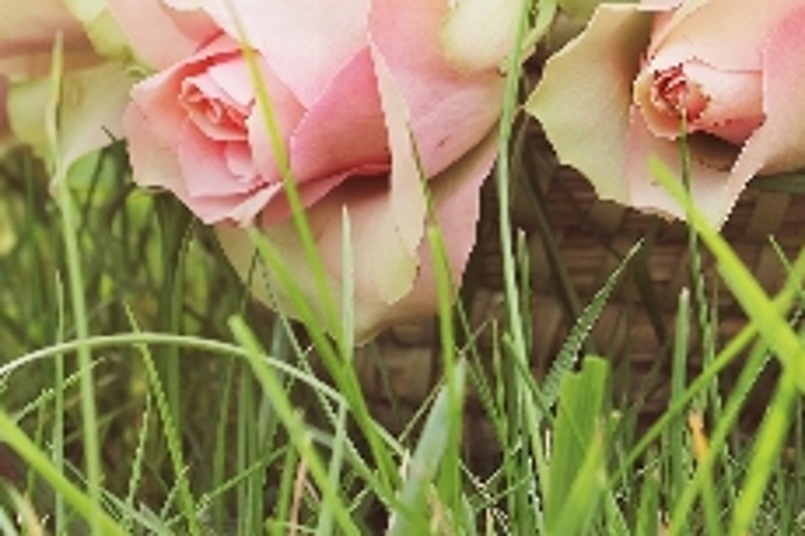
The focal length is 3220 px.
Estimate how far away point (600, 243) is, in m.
0.582
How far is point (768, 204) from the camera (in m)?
0.564
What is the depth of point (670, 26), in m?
0.538
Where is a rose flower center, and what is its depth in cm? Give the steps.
Pixel: (701, 99)
Endpoints: (638, 92), (761, 110)
Span in the image = √((761 − 638)² + (110 − 92)²) = 124 px
Actual span ≈ 2.1 cm
Depth = focal length × actual span ÷ span in the image = 3220 × 2.1 ÷ 124 = 54.5 cm
